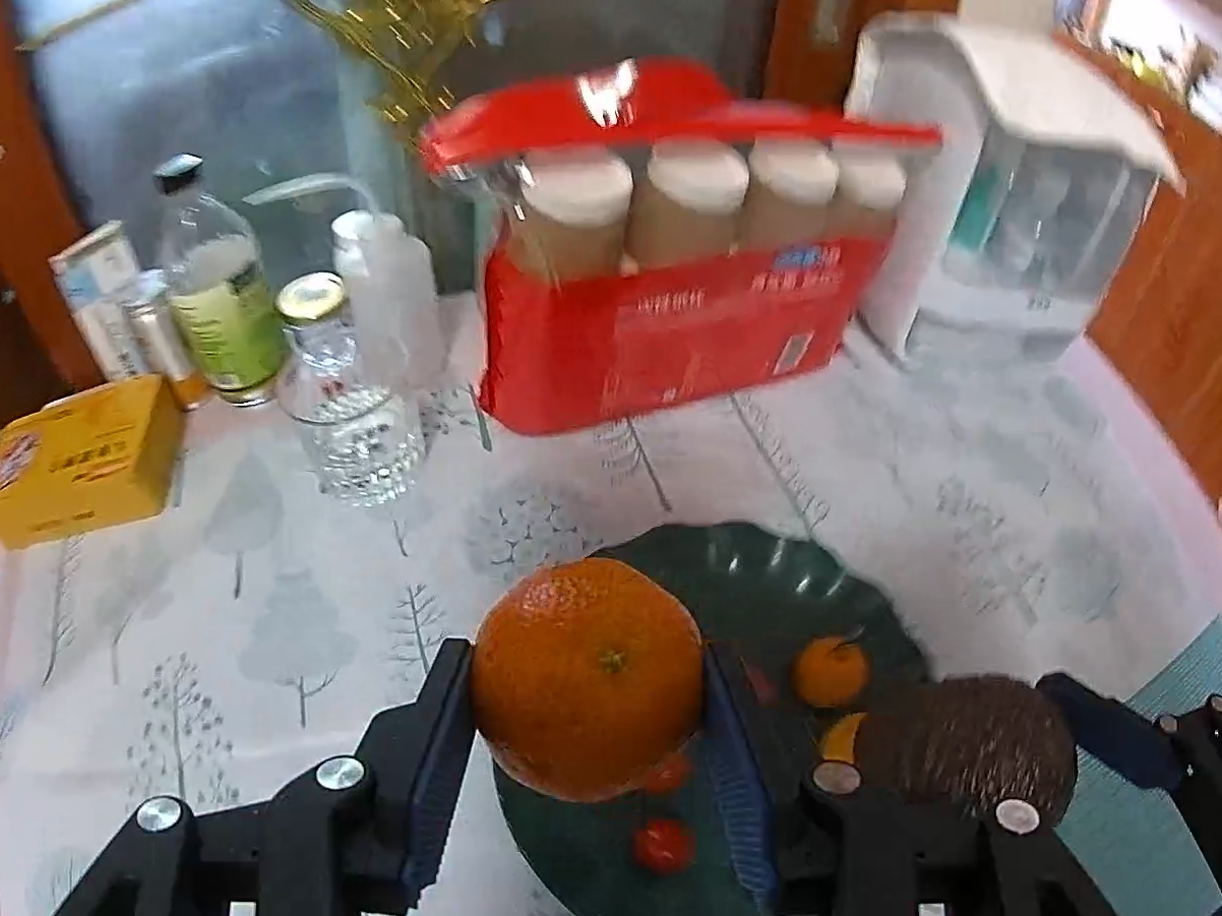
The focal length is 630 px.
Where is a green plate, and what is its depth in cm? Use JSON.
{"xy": [787, 564], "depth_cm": 35.0}
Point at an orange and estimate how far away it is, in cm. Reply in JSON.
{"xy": [589, 676], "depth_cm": 10.0}
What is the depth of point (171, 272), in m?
0.342
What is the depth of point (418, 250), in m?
0.386
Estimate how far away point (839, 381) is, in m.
0.473
